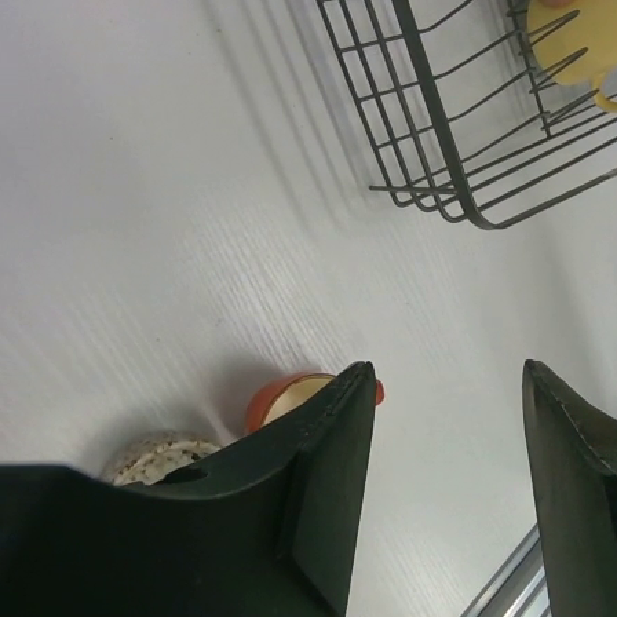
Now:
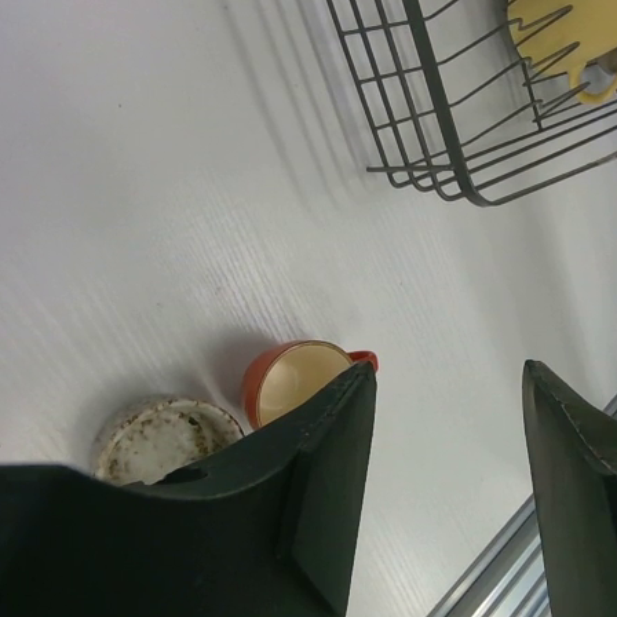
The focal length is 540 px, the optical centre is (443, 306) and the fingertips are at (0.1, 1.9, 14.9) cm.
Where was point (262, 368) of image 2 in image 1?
[267, 401]
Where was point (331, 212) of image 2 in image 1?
[333, 234]
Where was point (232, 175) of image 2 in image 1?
[229, 202]
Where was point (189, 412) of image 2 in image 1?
[191, 450]
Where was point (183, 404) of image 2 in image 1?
[184, 445]
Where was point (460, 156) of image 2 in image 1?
[461, 173]
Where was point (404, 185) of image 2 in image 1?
[407, 204]
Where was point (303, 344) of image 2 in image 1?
[309, 377]
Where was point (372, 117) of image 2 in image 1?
[373, 135]
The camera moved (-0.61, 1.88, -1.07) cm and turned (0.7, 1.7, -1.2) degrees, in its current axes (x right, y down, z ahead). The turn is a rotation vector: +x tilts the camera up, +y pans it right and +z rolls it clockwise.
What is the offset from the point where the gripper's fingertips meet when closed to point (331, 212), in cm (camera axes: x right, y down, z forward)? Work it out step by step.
Match in image 1: (333, 234)
Lens distortion: small
Corrected for the turn = (333, 234) rotated by (-0.7, -1.7, 1.2) degrees = (318, 238)
Shift in y = 238 - 212 = 26 px
Pixels from centre = 238 - 306 = -68 px
Depth = (focal length * move down - pixels from centre * move ahead) / shift = (540 * 1.88 - (-68) * (-1.07)) / 26 = (1015.2 - 72.76) / 26 = 942.44 / 26 = 36.2 cm
Right of the camera = (x - centre x) * depth / focal length = (331 - 443) * 36.2 / 540 = -7.5 cm
Down from the camera = (y - centre y) * depth / focal length = (212 - 306) * 36.2 / 540 = -6.3 cm
From the fingertips = (right, down, depth) - fingertips = (-7.5, -6.3, 36.2) - (0.1, 1.9, 14.9) = (-7.6, -8.2, 21.3) cm
Between the fingers? no
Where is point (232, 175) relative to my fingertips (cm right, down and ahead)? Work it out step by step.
Match in image 1: (229, 202)
Lens distortion: small
Corrected for the turn = (229, 202) rotated by (-0.7, -1.7, 1.2) degrees = (213, 203)
Shift in y = 203 - 175 = 28 px
Pixels from centre = 203 - 306 = -103 px
Depth = (focal length * move down - pixels from centre * move ahead) / shift = (540 * 1.88 - (-103) * (-1.07)) / 28 = (1015.2 - 110.21) / 28 = 904.99 / 28 = 32.3 cm
Right of the camera = (x - centre x) * depth / focal length = (232 - 443) * 32.3 / 540 = -12.6 cm
Down from the camera = (y - centre y) * depth / focal length = (175 - 306) * 32.3 / 540 = -7.8 cm
From the fingertips = (right, down, depth) - fingertips = (-12.6, -7.8, 32.3) - (0.1, 1.9, 14.9) = (-12.7, -9.7, 17.4) cm
Between the fingers? no
